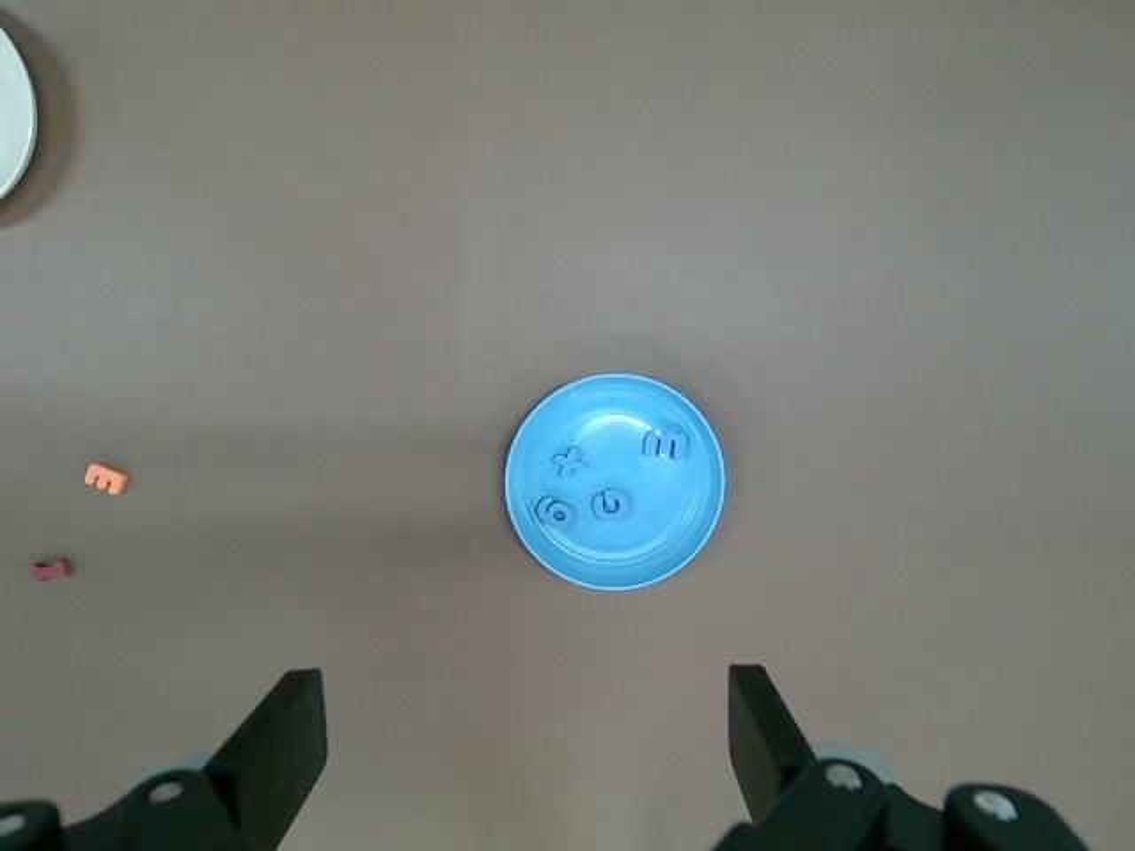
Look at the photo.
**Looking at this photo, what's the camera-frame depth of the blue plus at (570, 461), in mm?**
approx. 634 mm

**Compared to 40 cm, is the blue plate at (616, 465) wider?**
no

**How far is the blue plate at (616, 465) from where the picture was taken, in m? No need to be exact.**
approx. 0.64 m

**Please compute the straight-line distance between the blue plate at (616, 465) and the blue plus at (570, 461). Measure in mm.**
approx. 43 mm

